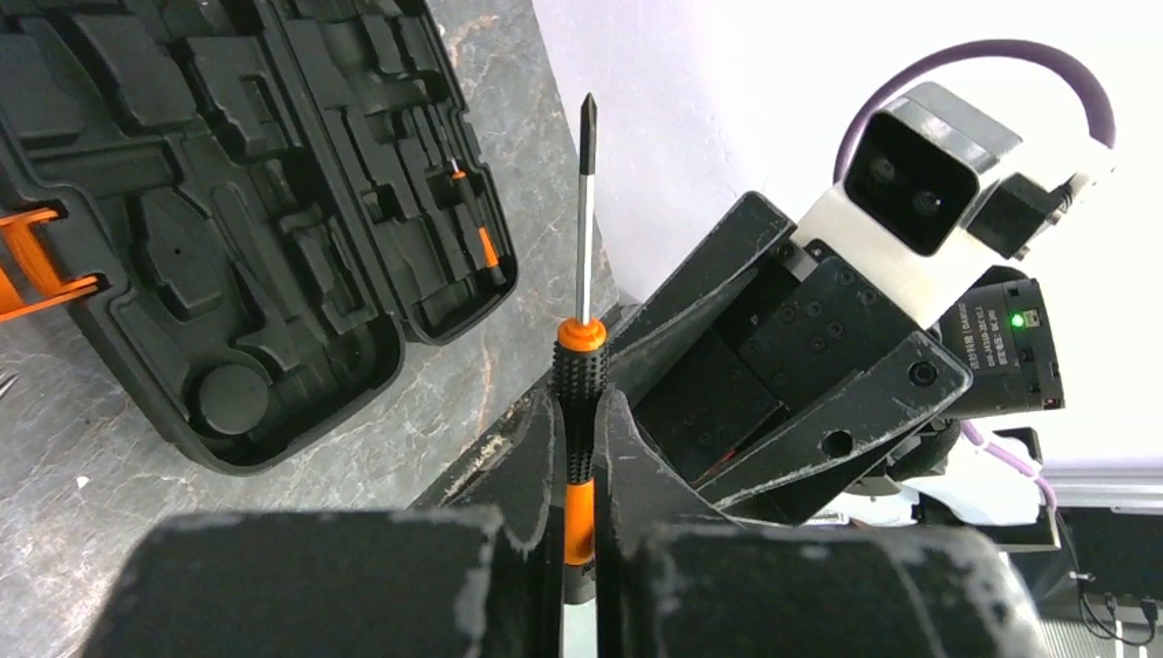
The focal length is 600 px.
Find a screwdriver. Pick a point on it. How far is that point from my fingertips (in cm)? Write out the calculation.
Where the fingertips would meet: at (582, 405), depth: about 14.9 cm
Screwdriver: at (579, 350), depth: about 12.9 cm
Ahead = object depth - fingertip depth = 12.9 - 14.9 = -2.0 cm
Right of the fingertips: about 0.0 cm
Down from the fingertips: about -1.4 cm
Distance = sqrt(ahead^2 + right^2 + down^2) = sqrt((-2.0)^2 + 0.0^2 + (-1.4)^2) = 2.4 cm
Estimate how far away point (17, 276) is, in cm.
23.9
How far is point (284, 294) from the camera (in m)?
0.34
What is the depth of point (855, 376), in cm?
18.4
